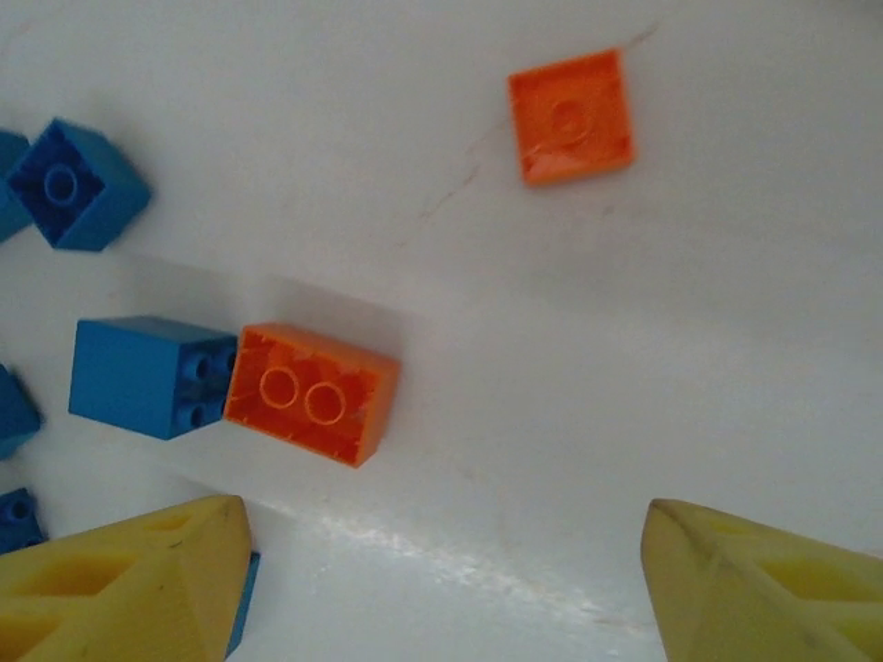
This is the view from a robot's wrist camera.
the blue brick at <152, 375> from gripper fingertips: 118 millimetres
